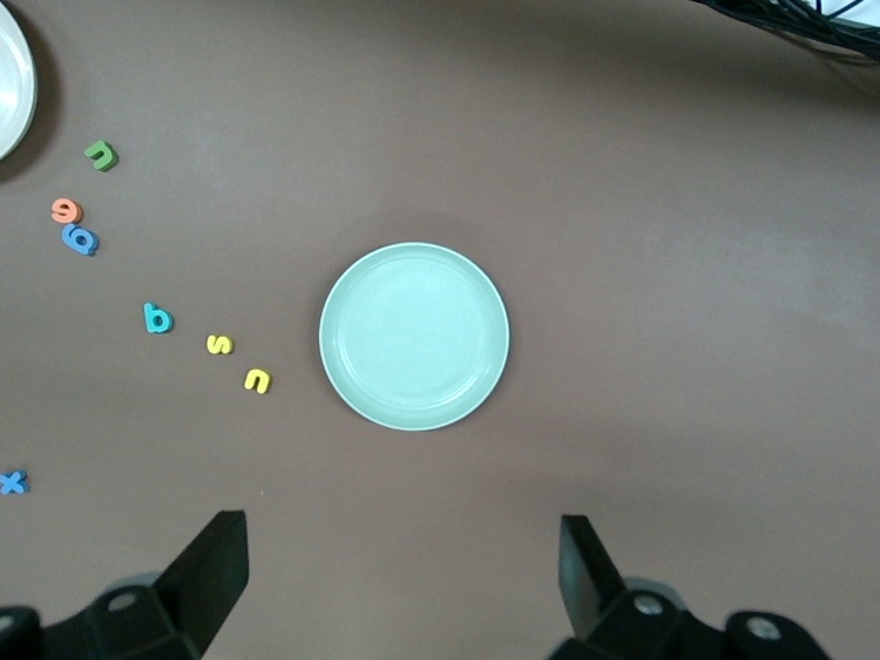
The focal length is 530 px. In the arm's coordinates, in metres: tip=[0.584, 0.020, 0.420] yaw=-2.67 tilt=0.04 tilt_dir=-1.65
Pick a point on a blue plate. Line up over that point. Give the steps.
Blue plate: pixel (414, 337)
Where the gripper would land: (422, 354)
Offset right in the picture ≈ -0.008 m
Offset up in the picture ≈ 0.019 m
Picture right, in the arm's axes = (cos(yaw), sin(yaw)) = (cos(-2.67), sin(-2.67)) = (-0.891, -0.454)
Picture up, in the arm's axes = (-sin(yaw), cos(yaw)) = (0.454, -0.891)
Move = offset right × picture right + offset up × picture up = -0.008 × (-0.891, -0.454) + 0.019 × (0.454, -0.891) = (0.016, -0.013) m
Goal = tip + move = (0.584, 0.020) + (0.016, -0.013) = (0.600, 0.007) m
Length of the move = √(0.016² + (-0.013)²) = 0.021 m
Lined up to begin with (within 0.02 m)? 0.021 ≥ 0.02, so no
